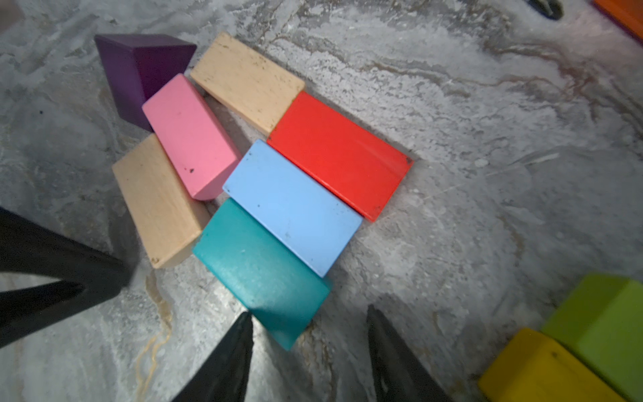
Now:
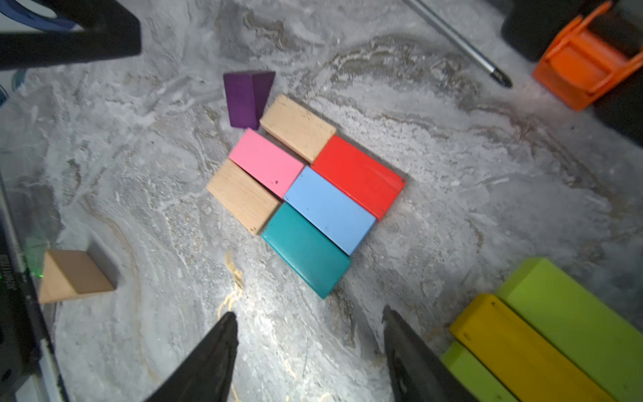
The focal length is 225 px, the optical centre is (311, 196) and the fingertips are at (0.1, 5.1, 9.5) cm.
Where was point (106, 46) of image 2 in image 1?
out of view
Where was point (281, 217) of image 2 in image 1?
[221, 221]
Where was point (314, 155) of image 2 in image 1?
[271, 124]
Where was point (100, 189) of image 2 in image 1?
out of view
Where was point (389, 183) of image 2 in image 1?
[388, 164]
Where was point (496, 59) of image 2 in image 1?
out of view
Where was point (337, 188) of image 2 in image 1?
[307, 173]
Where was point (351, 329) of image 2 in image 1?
[332, 386]
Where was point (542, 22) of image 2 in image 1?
out of view
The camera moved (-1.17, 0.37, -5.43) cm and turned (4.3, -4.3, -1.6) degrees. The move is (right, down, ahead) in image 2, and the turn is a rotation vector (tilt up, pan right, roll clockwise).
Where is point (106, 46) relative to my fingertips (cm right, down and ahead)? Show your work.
In image 1: out of view, so can't triangulate
Depth by eye ≈ 10.2 cm
Right of the camera ≈ -9.3 cm
Down from the camera ≈ -6.4 cm
From the fingertips = (right, down, depth) − fingertips = (-9.3, -6.4, 10.2) − (0.1, 5.1, 9.5) = (-9.4, -11.5, 0.7) cm
Between the fingers? no
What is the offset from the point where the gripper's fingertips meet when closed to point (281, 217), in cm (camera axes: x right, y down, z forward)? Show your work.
In image 1: (221, 221)
Lens distortion: small
Corrected for the turn = (221, 221) rotated by (-4.3, 4.3, 1.6) degrees = (238, 235)
Parallax in x = 238 − 281 = -43 px
Pixels from centre = 238 − 311 = -73 px
Depth = (focal length × move right − pixels from centre × move ahead) / parallax = (225 × (-1.17) − (-73) × (-5.43)) / (-43) = (-263.25 − 396.39) / (-43) = -659.64 / (-43) = 15.3 cm
Right of the camera = (x − centre x) × depth / focal length = (281 − 311) × 15.3 / 225 = -2.0 cm
Down from the camera = (y − centre y) × depth / focal length = (217 − 196) × 15.3 / 225 = 1.4 cm
From the fingertips = (right, down, depth) − fingertips = (-2.0, 1.4, 15.3) − (0.1, 5.1, 9.5) = (-2.1, -3.7, 5.8) cm
Between the fingers? no
